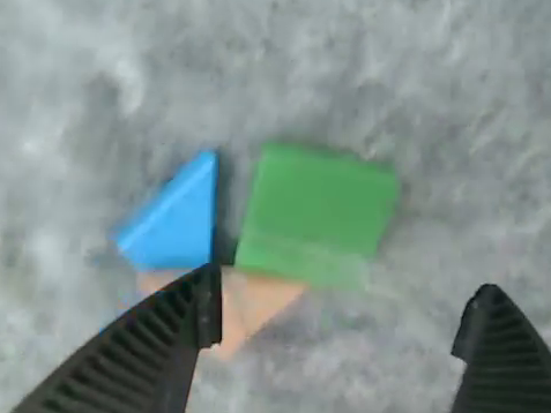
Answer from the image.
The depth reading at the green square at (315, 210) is 133 mm.
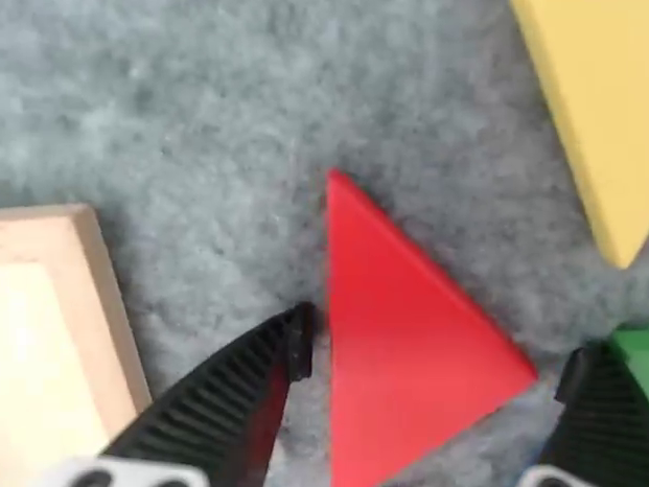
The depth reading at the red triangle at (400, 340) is 113 mm.
